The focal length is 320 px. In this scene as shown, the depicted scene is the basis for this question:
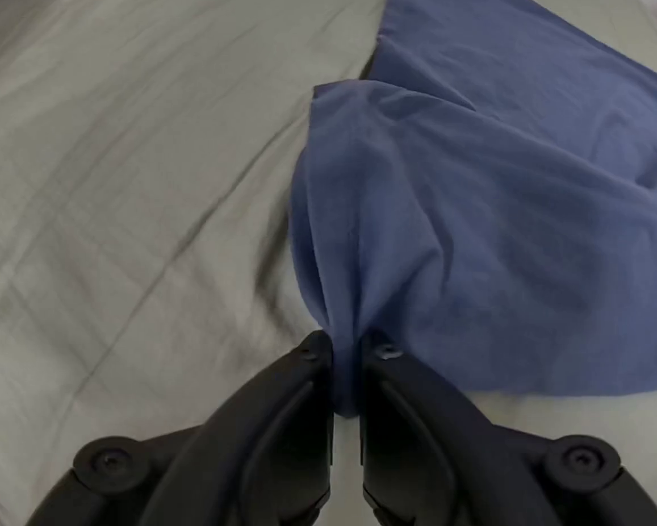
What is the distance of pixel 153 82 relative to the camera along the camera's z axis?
0.465 feet

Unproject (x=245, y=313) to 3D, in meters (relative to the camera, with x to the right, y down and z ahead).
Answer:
(-0.030, 0.019, 0.117)

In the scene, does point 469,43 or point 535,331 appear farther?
point 469,43

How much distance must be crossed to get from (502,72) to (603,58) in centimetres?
17.9

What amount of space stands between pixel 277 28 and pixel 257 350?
0.587ft

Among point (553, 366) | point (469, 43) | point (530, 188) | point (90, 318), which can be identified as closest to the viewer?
point (90, 318)

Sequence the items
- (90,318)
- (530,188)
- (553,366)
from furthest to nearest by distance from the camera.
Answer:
(530,188) → (553,366) → (90,318)

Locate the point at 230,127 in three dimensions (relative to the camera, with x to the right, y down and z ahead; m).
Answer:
(-0.047, -0.062, 0.138)

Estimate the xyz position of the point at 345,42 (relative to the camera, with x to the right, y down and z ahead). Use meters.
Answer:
(0.009, -0.130, 0.160)

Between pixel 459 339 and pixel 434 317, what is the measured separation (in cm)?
1.6

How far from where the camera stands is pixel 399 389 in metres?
0.08

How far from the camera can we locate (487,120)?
156mm

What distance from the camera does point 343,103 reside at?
0.480 ft

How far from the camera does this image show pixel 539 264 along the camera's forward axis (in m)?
0.14

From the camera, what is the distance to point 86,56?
145 millimetres

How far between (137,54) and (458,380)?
248mm

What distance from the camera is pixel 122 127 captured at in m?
0.13

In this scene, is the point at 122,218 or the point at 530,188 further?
the point at 530,188

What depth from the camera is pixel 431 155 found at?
0.496 ft

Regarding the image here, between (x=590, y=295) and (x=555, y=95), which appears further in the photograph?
(x=555, y=95)

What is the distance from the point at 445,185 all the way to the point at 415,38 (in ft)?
0.35

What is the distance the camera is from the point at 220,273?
120 millimetres
